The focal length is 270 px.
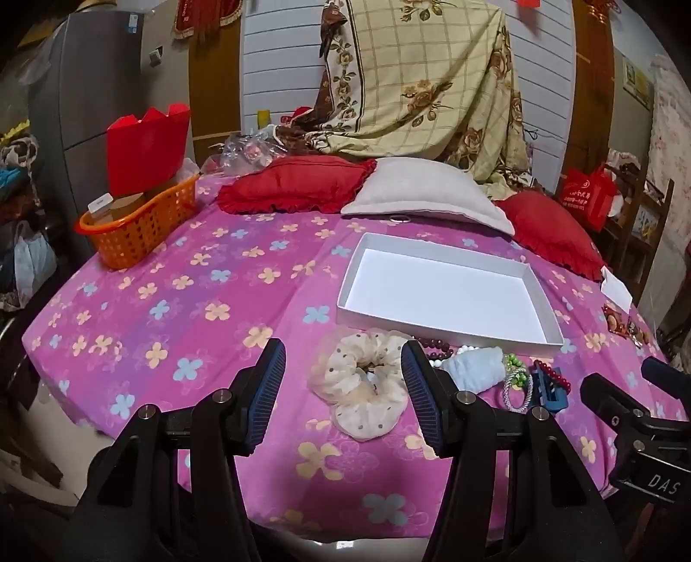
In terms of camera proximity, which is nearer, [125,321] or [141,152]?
[125,321]

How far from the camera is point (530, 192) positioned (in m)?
0.66

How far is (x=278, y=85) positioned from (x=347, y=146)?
0.57 metres

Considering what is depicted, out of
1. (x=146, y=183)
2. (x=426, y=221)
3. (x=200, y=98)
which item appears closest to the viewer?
(x=146, y=183)

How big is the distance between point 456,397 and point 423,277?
375mm

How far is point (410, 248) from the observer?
0.48m

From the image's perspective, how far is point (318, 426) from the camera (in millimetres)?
236

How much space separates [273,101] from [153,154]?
3.085ft

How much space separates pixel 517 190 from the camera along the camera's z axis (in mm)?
968

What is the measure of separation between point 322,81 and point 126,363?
1131mm

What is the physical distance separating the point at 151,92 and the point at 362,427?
194.2 cm

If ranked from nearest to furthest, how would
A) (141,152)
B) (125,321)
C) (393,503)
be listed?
(393,503) < (125,321) < (141,152)

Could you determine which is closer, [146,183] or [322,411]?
[322,411]

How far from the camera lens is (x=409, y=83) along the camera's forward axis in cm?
84.9

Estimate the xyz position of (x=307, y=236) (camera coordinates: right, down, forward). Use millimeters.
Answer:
(-70, -94, 532)

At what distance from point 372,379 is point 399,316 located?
12.9cm

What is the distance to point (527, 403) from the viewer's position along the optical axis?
0.779 feet

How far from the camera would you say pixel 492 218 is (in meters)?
0.56

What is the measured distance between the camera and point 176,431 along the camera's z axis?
63 millimetres

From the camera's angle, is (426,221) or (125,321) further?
(426,221)

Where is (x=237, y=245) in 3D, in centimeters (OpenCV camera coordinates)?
(-20.7, -7.4, 49.8)

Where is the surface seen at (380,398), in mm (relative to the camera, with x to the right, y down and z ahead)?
(37, 111, 238)

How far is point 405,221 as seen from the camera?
1.981 ft
